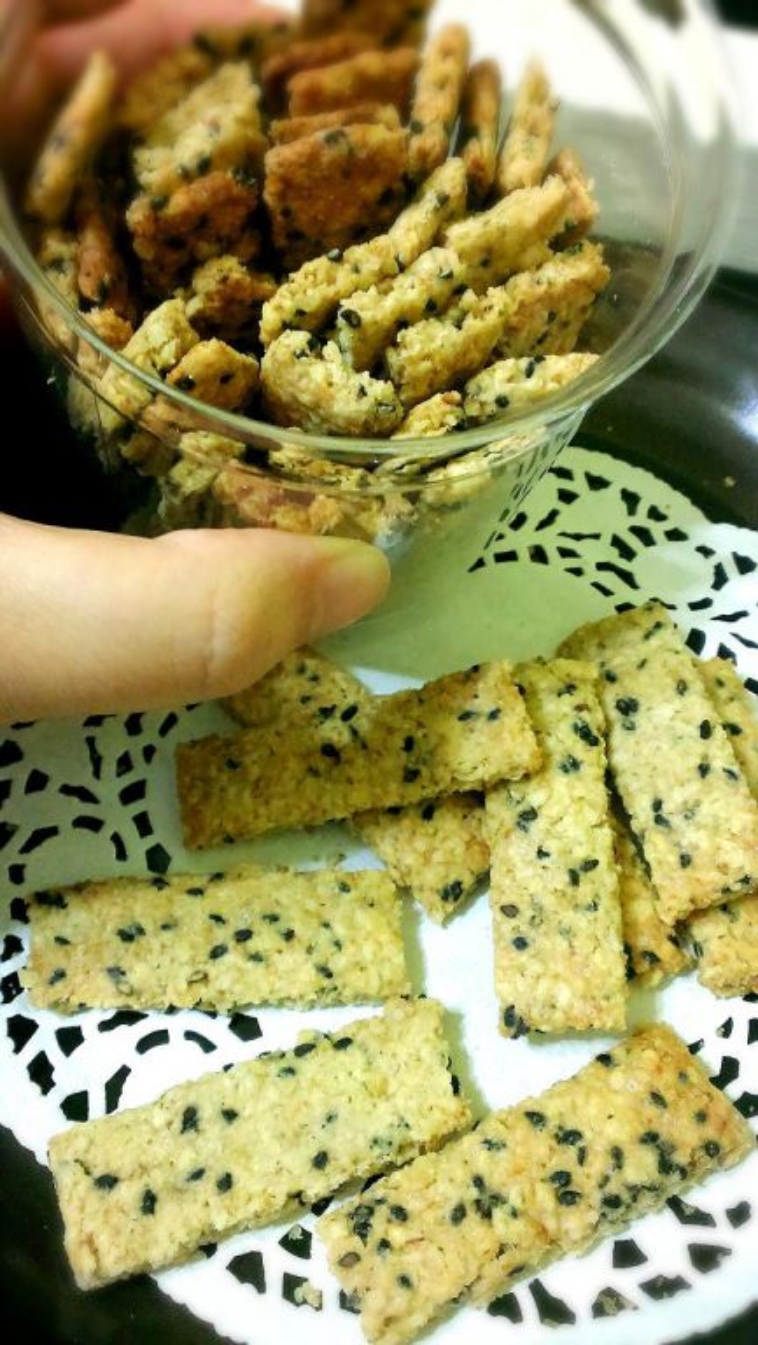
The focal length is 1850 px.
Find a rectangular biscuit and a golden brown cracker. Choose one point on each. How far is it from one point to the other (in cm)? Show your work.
Rectangular biscuit: at (531, 1184), depth ≈ 27.1 cm
Golden brown cracker: at (72, 142), depth ≈ 26.1 cm
Offset in the image plane ≈ 16.4 cm
Depth offset = 27.1 - 26.1 = 1.0 cm
Straight-line distance = sqrt(offset in the image plane^2 + depth offset^2) = sqrt(16.4^2 + 1.0^2) = 16.4 cm
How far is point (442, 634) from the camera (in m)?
0.327
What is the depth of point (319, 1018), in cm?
29.0
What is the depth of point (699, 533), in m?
0.342
